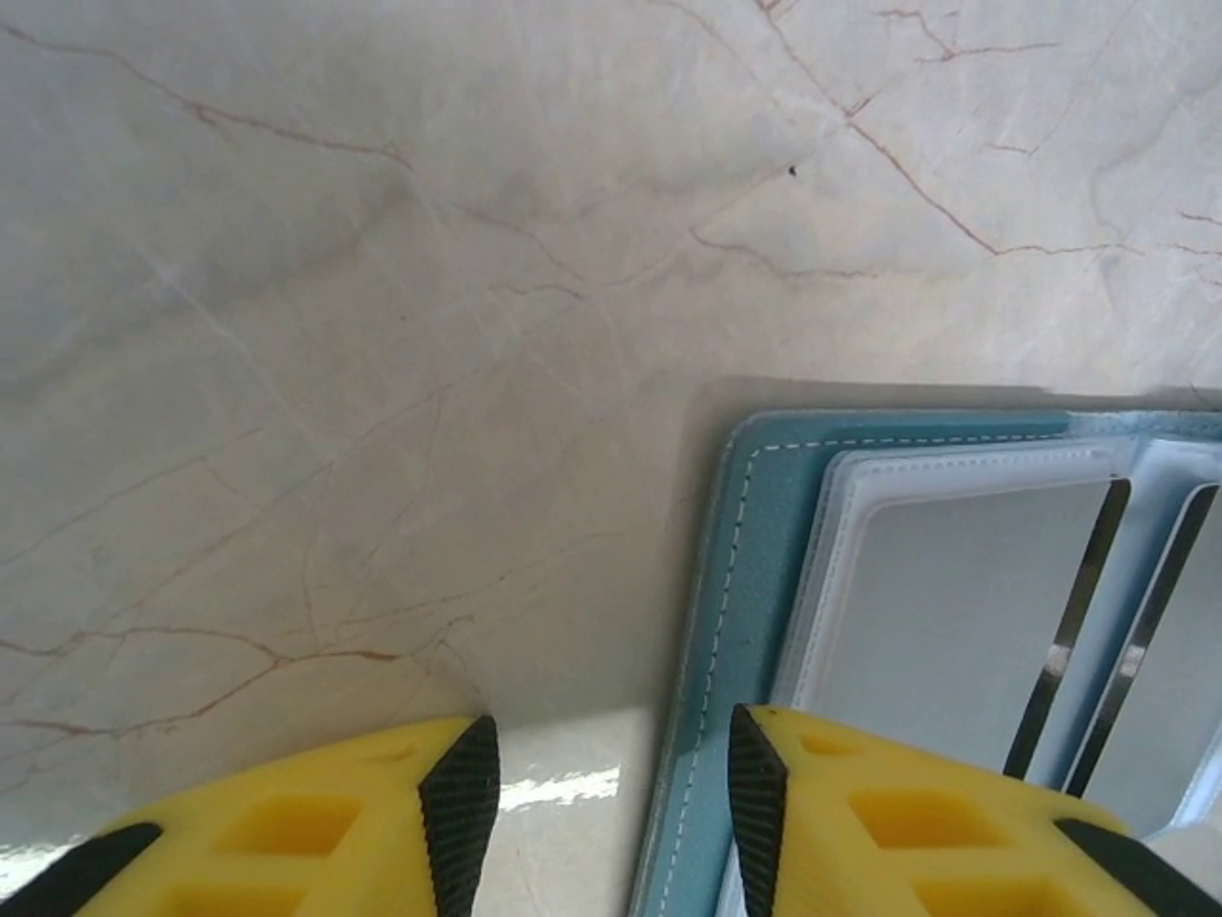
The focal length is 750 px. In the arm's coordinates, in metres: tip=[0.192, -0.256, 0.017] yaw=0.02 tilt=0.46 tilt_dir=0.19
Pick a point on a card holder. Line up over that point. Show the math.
Card holder: pixel (736, 554)
Spot straight below the gripper: (591, 723)
Error right in the image: about 0.016 m
Error up in the image: about 0.023 m
Image right, in the arm's axes = (cos(yaw), sin(yaw)) = (cos(0.02), sin(0.02)) = (1.000, 0.020)
Image up, in the arm's axes = (-sin(yaw), cos(yaw)) = (-0.020, 1.000)
Move = error right * image right + error up * image up = 0.016 * (1.000, 0.020) + 0.023 * (-0.020, 1.000) = (0.016, 0.023) m
Goal = tip + move = (0.192, -0.256) + (0.016, 0.023) = (0.208, -0.233) m
Length of the move = sqrt(0.016^2 + 0.023^2) = 0.028 m
Lined up before the move (within 0.02 m)? 0.028 >= 0.02, so no
